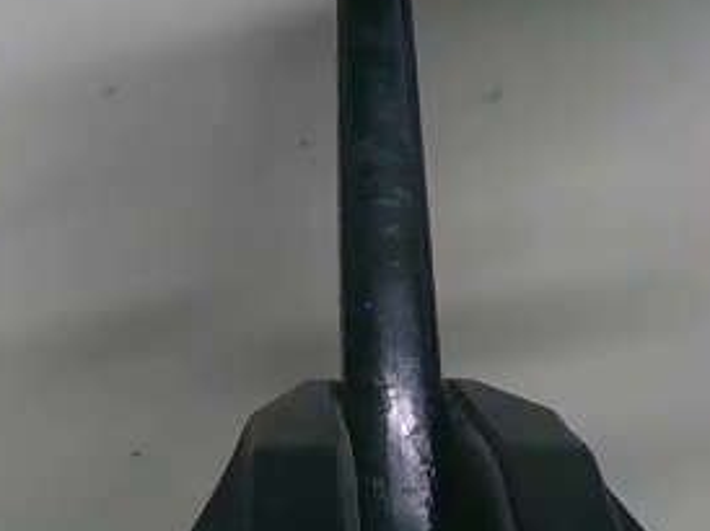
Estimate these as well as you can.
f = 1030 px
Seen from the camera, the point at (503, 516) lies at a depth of 72 mm.
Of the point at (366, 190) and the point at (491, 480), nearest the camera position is the point at (491, 480).
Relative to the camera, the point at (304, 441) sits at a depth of 78 mm.
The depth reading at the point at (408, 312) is 99 mm.
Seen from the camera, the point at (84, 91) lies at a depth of 287 mm.
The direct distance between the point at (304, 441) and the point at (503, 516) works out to 16 mm.
